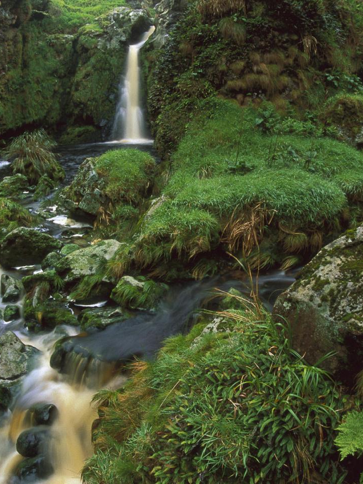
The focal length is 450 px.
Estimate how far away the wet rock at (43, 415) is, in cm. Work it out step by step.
Edge pixels: (29, 411), (57, 411)
True span ≈ 29.7 cm
Span in pixels = 57 − 29 = 28 px
Depth = focal length × true span / span in pixels = 450 × 29.7 / 28 = 477.3 cm
